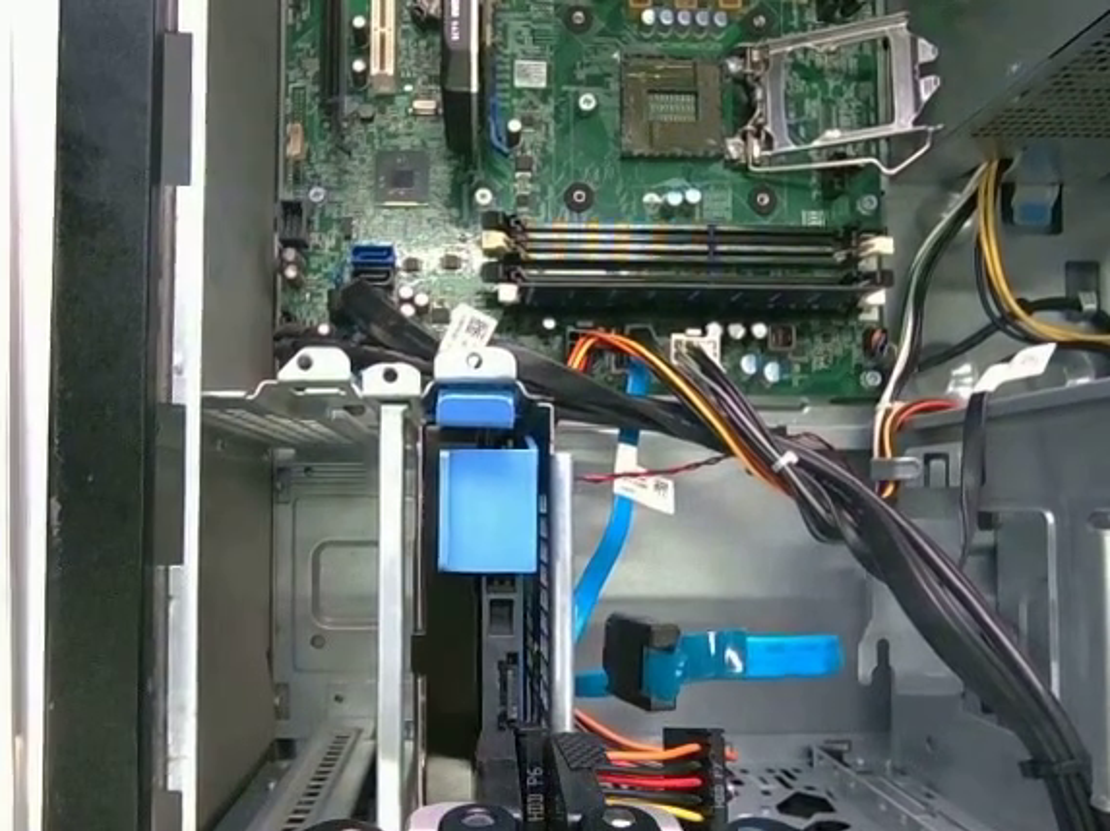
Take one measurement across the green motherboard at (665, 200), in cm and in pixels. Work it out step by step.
Real size ≈ 24.1 cm
Edges: (281, 200), (880, 200)
Size in pixels = 880 - 281 = 599 px
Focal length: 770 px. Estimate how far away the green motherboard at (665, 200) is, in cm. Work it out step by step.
Depth = focal length · real size / size in pixels = 770 · 24.1 / 599 = 31.0 cm
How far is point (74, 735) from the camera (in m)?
0.14
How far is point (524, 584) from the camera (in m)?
0.17
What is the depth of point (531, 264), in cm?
29.8
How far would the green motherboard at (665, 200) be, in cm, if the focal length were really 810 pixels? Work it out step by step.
Depth = focal length · real size / size in pixels = 810 · 24.1 / 599 = 32.6 cm
